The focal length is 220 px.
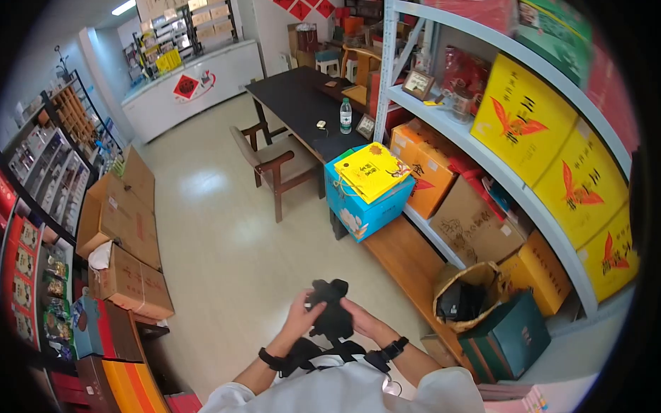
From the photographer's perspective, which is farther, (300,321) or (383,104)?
(383,104)

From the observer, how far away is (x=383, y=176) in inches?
35.94

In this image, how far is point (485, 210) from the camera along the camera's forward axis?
72.2 centimetres

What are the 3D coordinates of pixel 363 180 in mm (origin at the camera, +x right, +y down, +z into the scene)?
(139, -110, 913)

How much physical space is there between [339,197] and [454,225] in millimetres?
588

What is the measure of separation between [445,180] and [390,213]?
0.334 m

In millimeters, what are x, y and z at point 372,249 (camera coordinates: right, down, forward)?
(241, 245, 1206)

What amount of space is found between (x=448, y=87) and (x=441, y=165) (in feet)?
1.177

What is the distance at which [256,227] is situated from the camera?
5.529 ft

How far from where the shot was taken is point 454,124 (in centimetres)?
70.2

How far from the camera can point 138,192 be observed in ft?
4.756

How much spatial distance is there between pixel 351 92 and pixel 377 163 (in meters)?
0.789

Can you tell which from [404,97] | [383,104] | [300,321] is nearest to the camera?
[300,321]

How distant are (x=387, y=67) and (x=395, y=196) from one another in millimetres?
581

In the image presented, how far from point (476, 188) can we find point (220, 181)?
218.5 cm

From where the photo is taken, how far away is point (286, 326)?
41.6 cm

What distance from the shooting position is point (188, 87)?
7.457 ft

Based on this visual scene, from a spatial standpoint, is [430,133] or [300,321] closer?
[300,321]

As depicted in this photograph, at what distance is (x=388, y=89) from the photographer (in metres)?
0.838

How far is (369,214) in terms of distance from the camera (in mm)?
947

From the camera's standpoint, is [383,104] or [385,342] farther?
[383,104]

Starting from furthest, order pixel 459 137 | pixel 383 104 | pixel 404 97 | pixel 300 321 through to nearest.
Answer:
pixel 383 104 > pixel 404 97 > pixel 459 137 > pixel 300 321

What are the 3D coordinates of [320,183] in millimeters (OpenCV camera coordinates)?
(-84, -192, 1778)
